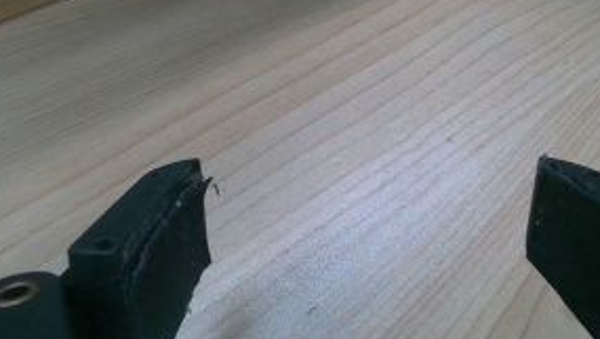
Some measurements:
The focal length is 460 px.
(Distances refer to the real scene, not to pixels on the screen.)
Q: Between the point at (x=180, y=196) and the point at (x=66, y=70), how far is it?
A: ~12.4 cm.
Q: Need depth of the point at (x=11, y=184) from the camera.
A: ~15.2 cm.
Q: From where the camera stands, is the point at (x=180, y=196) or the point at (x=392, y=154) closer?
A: The point at (x=180, y=196).
